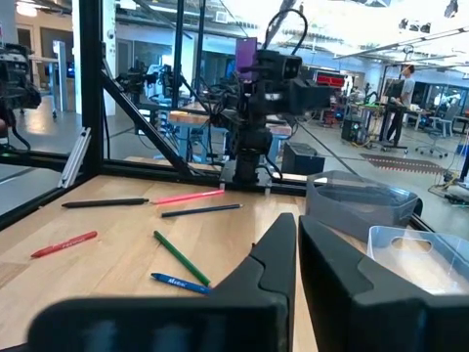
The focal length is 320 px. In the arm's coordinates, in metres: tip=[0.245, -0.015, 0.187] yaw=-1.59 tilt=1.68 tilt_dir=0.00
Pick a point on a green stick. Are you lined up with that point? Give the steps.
Green stick: at (181, 257)
Spot straight below the gripper: below the image
Error right in the image ≈ -0.112 m
Error up in the image ≈ 0.303 m
Image right, in the arm's axes = (cos(yaw), sin(yaw)) = (cos(-1.59), sin(-1.59)) = (-0.019, -1.000)
Image up, in the arm's axes = (-sin(yaw), cos(yaw)) = (1.000, -0.019)
Move = error right * image right + error up * image up = -0.112 * (-0.019, -1.000) + 0.303 * (1.000, -0.019) = (0.305, 0.106) m
New position = tip + move = (0.245, -0.015) + (0.305, 0.106) = (0.550, 0.091) m
Distance to move = sqrt(0.305^2 + 0.106^2) = 0.323 m
Lined up (within 0.02 m)? 0.323 >= 0.02, so no
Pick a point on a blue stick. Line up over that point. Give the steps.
Blue stick: at (179, 284)
Spot straight below the gripper: below the image
Error right in the image ≈ -0.099 m
Error up in the image ≈ 0.244 m
Image right, in the arm's axes = (cos(yaw), sin(yaw)) = (cos(-1.59), sin(-1.59)) = (-0.019, -1.000)
Image up, in the arm's axes = (-sin(yaw), cos(yaw)) = (1.000, -0.019)
Move = error right * image right + error up * image up = -0.099 * (-0.019, -1.000) + 0.244 * (1.000, -0.019) = (0.246, 0.094) m
New position = tip + move = (0.245, -0.015) + (0.246, 0.094) = (0.491, 0.079) m
Distance to move = sqrt(0.246^2 + 0.094^2) = 0.263 m
Already lined up (within 0.02 m)? 0.263 >= 0.02, so no
